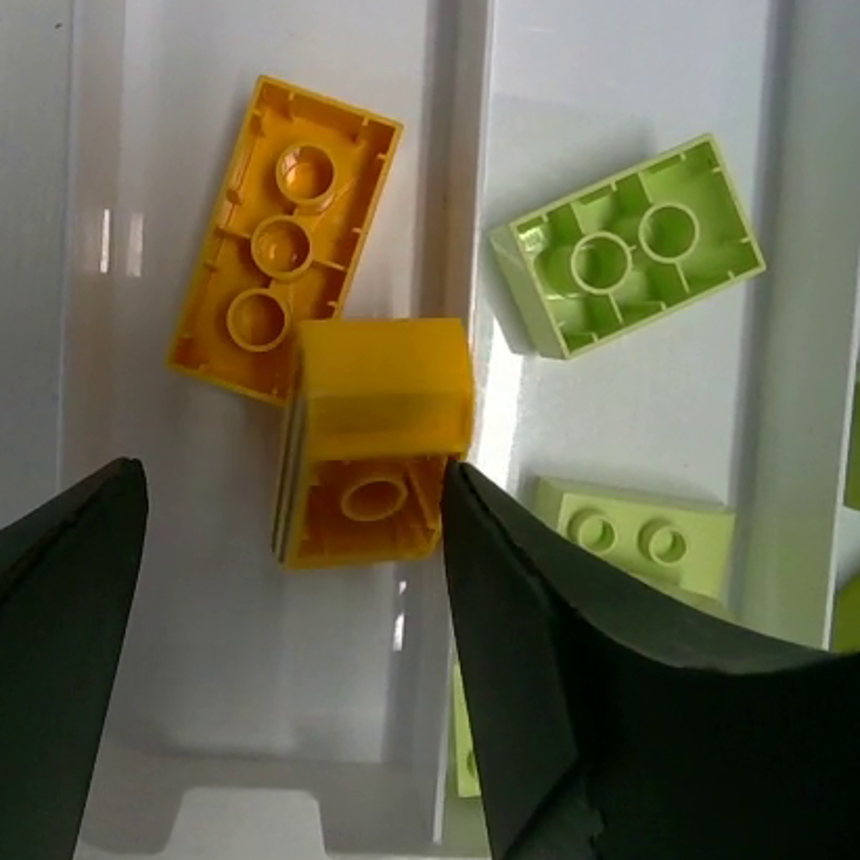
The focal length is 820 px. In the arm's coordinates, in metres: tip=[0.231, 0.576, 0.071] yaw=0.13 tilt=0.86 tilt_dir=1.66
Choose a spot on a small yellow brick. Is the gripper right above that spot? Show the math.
Small yellow brick: at (375, 440)
Going straight down, the gripper lands at: (292, 477)
Offset right in the image ≈ 0.015 m
Offset up in the image ≈ 0.007 m
Image right, in the arm's axes = (cos(yaw), sin(yaw)) = (cos(0.13), sin(0.13)) = (0.992, 0.130)
Image up, in the arm's axes = (-sin(yaw), cos(yaw)) = (-0.130, 0.992)
Move = offset right * image right + offset up * image up = 0.015 * (0.992, 0.130) + 0.007 * (-0.130, 0.992) = (0.014, 0.009) m
Target = tip + move = (0.231, 0.576) + (0.014, 0.009) = (0.245, 0.585) m
Length of the move = sqrt(0.014^2 + 0.009^2) = 0.017 m
Lined up (within 0.02 m)? 0.017 < 0.02, so yes
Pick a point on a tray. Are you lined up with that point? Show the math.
Tray: at (260, 693)
Going straight down, the gripper lands at: (292, 477)
Offset right in the image ≈ -0.007 m
Offset up in the image ≈ -0.060 m
Image right, in the arm's axes = (cos(yaw), sin(yaw)) = (cos(0.13), sin(0.13)) = (0.992, 0.130)
Image up, in the arm's axes = (-sin(yaw), cos(yaw)) = (-0.130, 0.992)
Move = offset right * image right + offset up * image up = -0.007 * (0.992, 0.130) + (-0.060) * (-0.130, 0.992) = (0.001, -0.060) m
Target = tip + move = (0.231, 0.576) + (0.001, -0.060) = (0.232, 0.516) m
Length of the move = sqrt(0.001^2 + (-0.060)^2) = 0.060 m
Lined up (within 0.02 m)? 0.060 >= 0.02, so no
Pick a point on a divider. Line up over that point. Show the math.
Divider: at (465, 84)
Going straight down, the gripper lands at: (292, 477)
Offset right in the image ≈ 0.039 m
Offset up in the image ≈ 0.086 m
Image right, in the arm's axes = (cos(yaw), sin(yaw)) = (cos(0.13), sin(0.13)) = (0.992, 0.130)
Image up, in the arm's axes = (-sin(yaw), cos(yaw)) = (-0.130, 0.992)
Move = offset right * image right + offset up * image up = 0.039 * (0.992, 0.130) + 0.086 * (-0.130, 0.992) = (0.028, 0.090) m
Target = tip + move = (0.231, 0.576) + (0.028, 0.090) = (0.259, 0.666) m
Length of the move = sqrt(0.028^2 + 0.090^2) = 0.094 m
Lined up before the move (within 0.02 m)? 0.094 >= 0.02, so no
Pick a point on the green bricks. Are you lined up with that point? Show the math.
Green bricks: at (628, 247)
Going straight down, the gripper lands at: (292, 477)
Offset right in the image ≈ 0.073 m
Offset up in the image ≈ 0.047 m
Image right, in the arm's axes = (cos(yaw), sin(yaw)) = (cos(0.13), sin(0.13)) = (0.992, 0.130)
Image up, in the arm's axes = (-sin(yaw), cos(yaw)) = (-0.130, 0.992)
Move = offset right * image right + offset up * image up = 0.073 * (0.992, 0.130) + 0.047 * (-0.130, 0.992) = (0.066, 0.056) m
Target = tip + move = (0.231, 0.576) + (0.066, 0.056) = (0.297, 0.632) m
Length of the move = sqrt(0.066^2 + 0.056^2) = 0.087 m
Lined up (within 0.02 m)? 0.087 >= 0.02, so no
